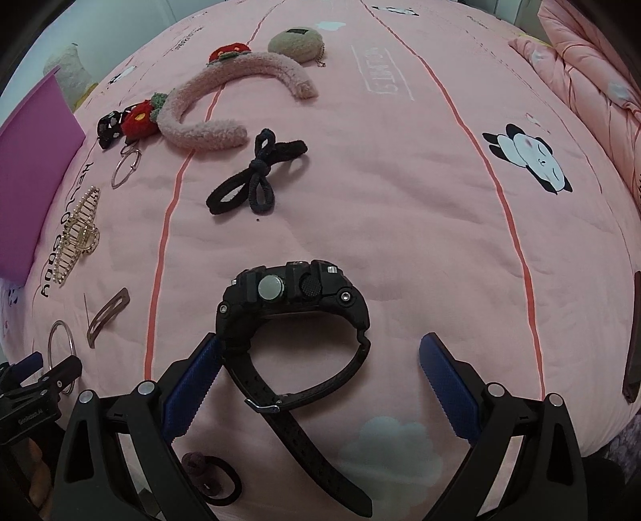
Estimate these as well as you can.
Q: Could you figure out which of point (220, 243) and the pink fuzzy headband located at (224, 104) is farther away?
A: the pink fuzzy headband located at (224, 104)
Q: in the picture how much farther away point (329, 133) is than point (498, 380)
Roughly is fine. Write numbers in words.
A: six centimetres
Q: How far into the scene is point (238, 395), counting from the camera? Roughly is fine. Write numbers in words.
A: eleven centimetres
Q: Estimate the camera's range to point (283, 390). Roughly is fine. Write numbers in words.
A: eleven centimetres
